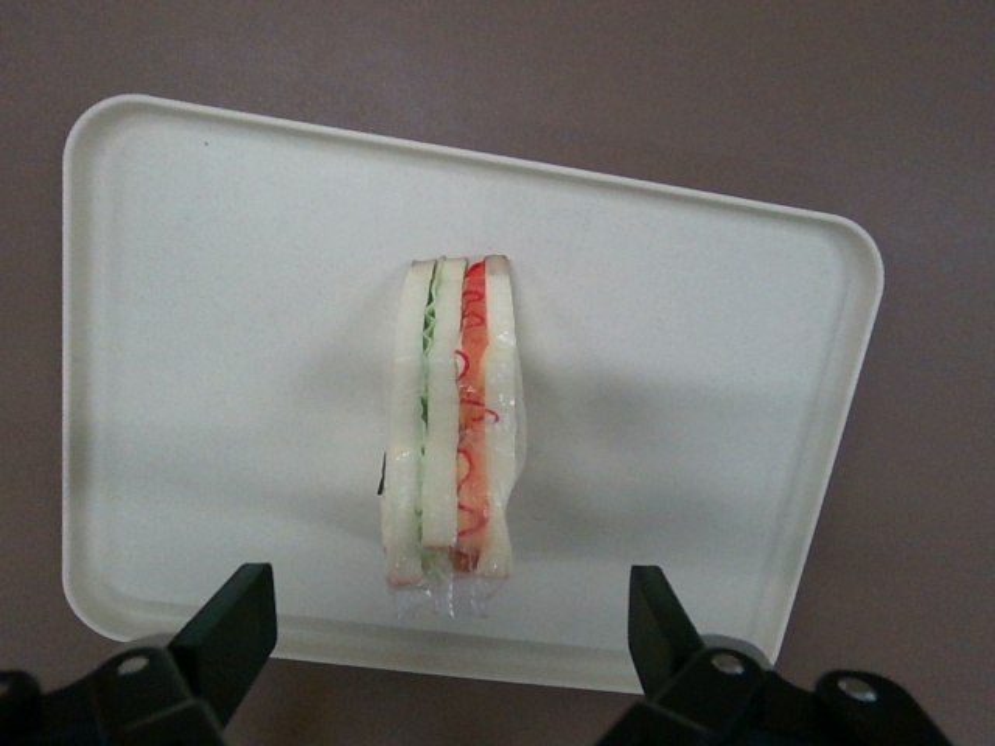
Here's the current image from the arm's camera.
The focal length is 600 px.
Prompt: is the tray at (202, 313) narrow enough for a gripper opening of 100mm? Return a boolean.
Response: False

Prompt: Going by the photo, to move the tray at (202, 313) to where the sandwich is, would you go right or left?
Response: Right.

